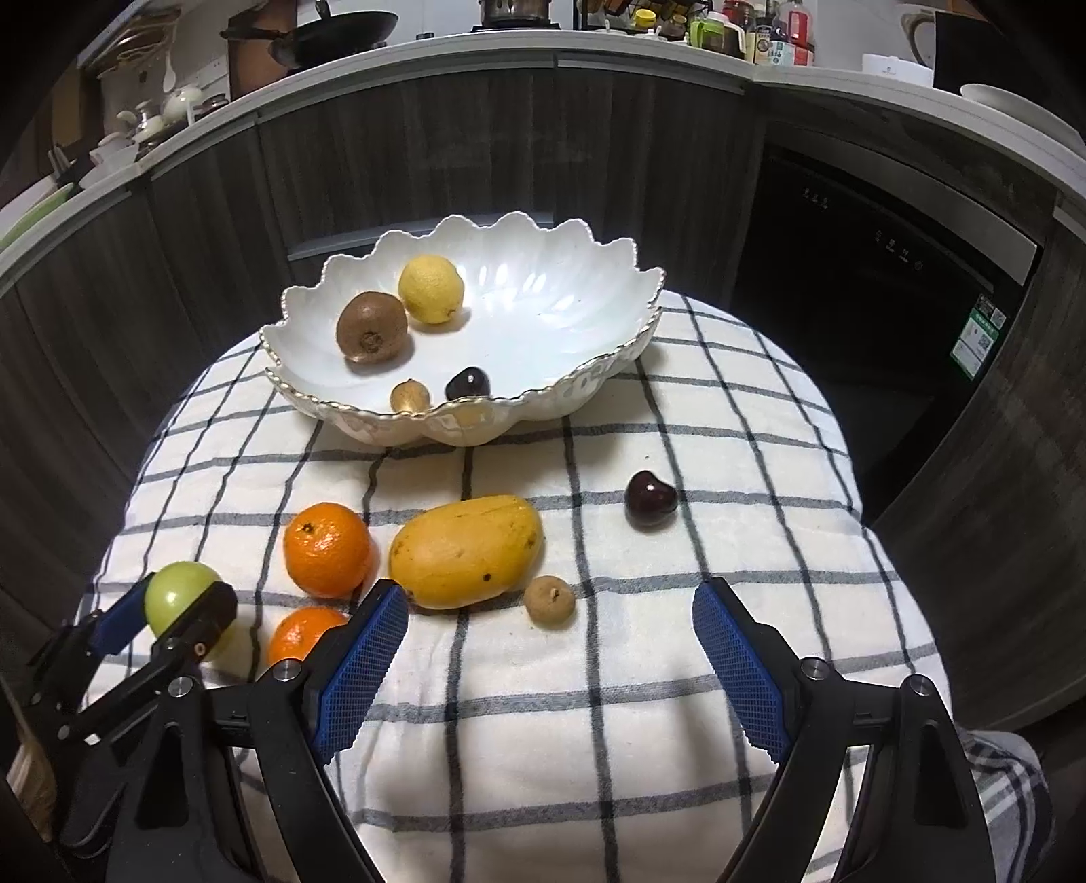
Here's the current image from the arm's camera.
Query: i need the depth for the black appliance at (880,277)
A rough figure will do. Use a full sentence.
Result: The z-distance from the camera to the black appliance at (880,277) is 0.38 m.
Query: i need the depth for the bowl at (560,311)
A rough figure will do. Use a full sentence.
Result: The z-distance from the camera to the bowl at (560,311) is 0.34 m.
Query: i need the depth for the mango at (461,553)
A rough figure will do. Use a full sentence.
Result: The z-distance from the camera to the mango at (461,553) is 0.17 m.
Query: i need the depth for the lemon at (432,286)
A rough figure will do. Use a full sentence.
Result: The z-distance from the camera to the lemon at (432,286) is 0.29 m.
Query: i need the depth for the kiwi at (371,329)
A rough figure will do. Use a full sentence.
Result: The z-distance from the camera to the kiwi at (371,329) is 0.26 m.
Query: The black appliance at (880,277) to the lemon at (432,286), how far? A rough figure will do. Use a full sentence.
Result: The actual distance between the black appliance at (880,277) and the lemon at (432,286) is close to 0.54 m.
